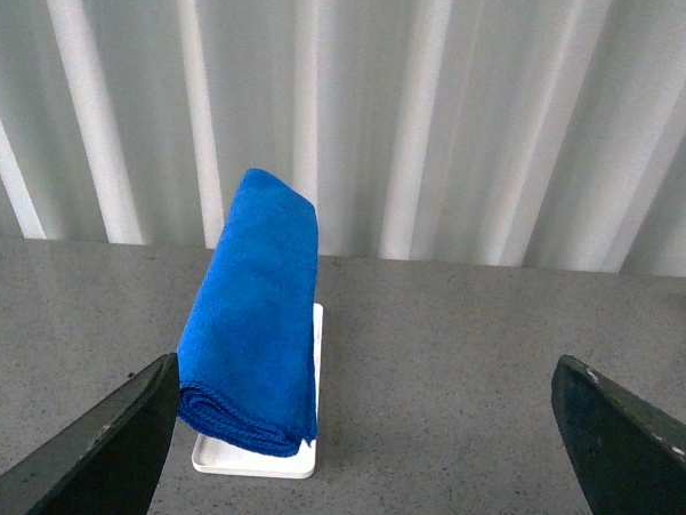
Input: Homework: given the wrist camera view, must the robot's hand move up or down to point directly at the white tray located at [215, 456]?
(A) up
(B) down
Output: (B) down
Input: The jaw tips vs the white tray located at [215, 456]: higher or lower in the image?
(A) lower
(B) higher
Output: (B) higher
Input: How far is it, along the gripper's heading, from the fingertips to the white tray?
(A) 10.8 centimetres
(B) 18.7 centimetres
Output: (B) 18.7 centimetres
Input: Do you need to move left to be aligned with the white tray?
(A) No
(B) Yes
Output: (B) Yes
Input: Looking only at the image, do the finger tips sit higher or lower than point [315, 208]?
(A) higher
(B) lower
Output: (B) lower
